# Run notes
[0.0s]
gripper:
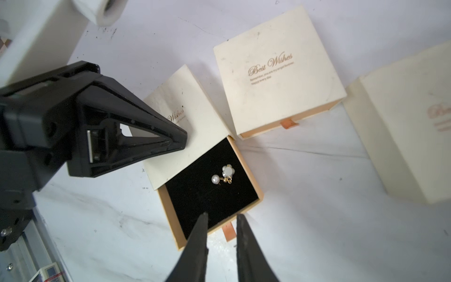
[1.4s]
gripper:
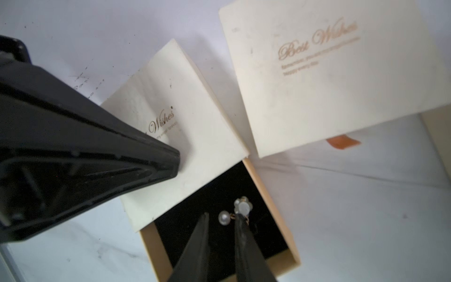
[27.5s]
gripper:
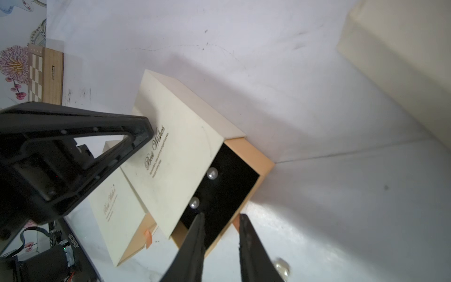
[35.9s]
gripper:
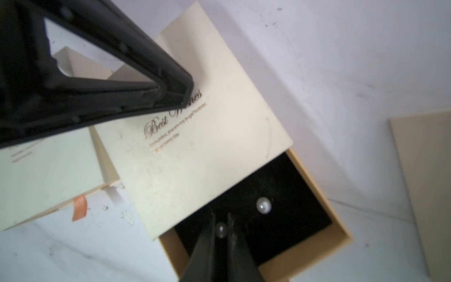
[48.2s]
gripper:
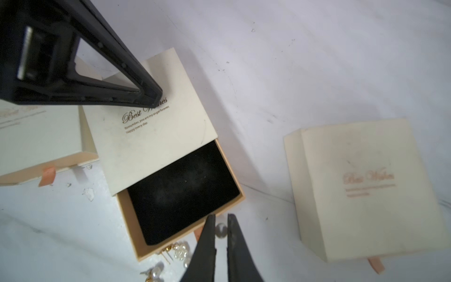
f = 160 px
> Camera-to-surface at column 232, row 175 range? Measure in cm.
13.9
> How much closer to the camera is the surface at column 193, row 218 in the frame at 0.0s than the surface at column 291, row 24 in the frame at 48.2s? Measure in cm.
4.3
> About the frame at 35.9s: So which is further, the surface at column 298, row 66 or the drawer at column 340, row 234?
surface at column 298, row 66
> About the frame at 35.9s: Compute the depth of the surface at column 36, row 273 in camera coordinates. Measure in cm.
14.3
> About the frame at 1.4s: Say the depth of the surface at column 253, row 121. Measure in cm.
9.3
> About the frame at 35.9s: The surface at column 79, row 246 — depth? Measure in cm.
13.6
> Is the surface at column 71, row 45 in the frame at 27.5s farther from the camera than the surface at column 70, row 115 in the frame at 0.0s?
yes
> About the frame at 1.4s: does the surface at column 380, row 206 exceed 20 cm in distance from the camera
no
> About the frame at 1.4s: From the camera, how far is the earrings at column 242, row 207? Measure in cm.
9.9
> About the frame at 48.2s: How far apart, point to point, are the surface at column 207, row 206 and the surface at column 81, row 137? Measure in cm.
11.5
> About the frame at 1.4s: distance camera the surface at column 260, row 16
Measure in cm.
9.6
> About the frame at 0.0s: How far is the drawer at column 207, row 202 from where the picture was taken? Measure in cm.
15.5
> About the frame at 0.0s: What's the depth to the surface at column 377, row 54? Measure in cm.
15.6
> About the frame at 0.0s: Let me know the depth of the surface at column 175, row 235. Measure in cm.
14.7
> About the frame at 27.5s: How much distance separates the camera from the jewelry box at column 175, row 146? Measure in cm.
11.5
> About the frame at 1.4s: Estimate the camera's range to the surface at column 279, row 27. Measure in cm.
9.3
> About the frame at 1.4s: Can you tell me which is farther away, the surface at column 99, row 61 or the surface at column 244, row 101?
surface at column 99, row 61
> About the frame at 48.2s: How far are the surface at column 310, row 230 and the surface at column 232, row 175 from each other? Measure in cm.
7.5
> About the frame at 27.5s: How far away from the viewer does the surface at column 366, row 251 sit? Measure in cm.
9.0
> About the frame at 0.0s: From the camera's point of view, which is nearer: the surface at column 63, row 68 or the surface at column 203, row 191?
surface at column 63, row 68
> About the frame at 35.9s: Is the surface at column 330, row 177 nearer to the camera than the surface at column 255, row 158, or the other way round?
surface at column 255, row 158
